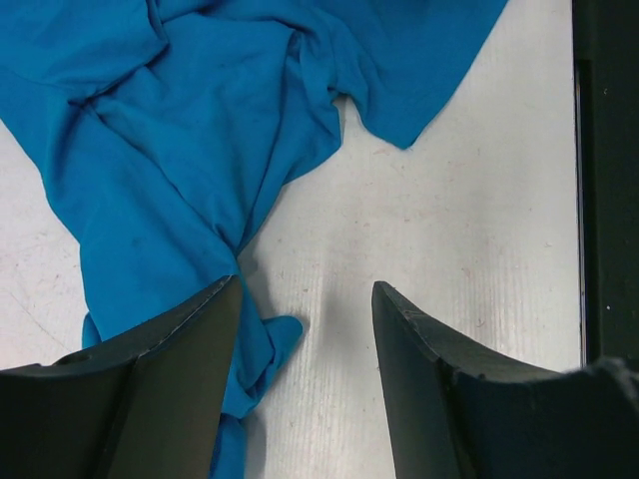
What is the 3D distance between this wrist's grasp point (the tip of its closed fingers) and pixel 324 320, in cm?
11.9

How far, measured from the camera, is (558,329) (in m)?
0.24

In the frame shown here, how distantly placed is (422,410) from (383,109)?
0.23 metres

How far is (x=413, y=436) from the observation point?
0.276ft

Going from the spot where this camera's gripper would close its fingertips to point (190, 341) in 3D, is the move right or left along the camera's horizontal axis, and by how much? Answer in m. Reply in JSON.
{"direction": "left", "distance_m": 0.026}

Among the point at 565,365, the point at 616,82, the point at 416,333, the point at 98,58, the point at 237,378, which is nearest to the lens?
the point at 416,333

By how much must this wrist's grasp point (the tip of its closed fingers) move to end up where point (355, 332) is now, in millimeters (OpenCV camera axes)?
(30, 41, 109)

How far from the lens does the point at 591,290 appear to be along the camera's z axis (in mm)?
239

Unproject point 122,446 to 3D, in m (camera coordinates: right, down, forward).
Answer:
(-0.033, 0.035, 0.066)

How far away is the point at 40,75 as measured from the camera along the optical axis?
30.7 centimetres

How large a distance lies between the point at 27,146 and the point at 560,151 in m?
0.40

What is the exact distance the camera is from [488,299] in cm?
24.8

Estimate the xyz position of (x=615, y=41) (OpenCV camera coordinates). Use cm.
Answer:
(19.9, -13.6, 26.0)

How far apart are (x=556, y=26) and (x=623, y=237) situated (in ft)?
0.49

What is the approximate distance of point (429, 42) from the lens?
27.6cm

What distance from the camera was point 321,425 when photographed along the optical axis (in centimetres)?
25.3

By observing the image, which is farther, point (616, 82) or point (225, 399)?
point (616, 82)

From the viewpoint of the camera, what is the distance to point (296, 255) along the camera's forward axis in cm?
27.4

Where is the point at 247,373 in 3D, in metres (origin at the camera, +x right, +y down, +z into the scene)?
(-0.039, 0.072, 0.218)

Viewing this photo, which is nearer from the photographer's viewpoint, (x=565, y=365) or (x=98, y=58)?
(x=565, y=365)

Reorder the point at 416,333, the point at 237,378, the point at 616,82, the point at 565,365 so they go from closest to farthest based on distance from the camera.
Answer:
1. the point at 416,333
2. the point at 237,378
3. the point at 565,365
4. the point at 616,82

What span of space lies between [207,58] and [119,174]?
11.2 centimetres

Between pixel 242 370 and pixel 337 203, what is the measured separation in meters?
0.13

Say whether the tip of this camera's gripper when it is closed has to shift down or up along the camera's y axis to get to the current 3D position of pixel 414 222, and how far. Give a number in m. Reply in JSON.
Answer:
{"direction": "up", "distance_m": 0.032}

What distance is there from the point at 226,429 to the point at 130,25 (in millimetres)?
299

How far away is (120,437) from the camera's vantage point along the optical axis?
6.4cm
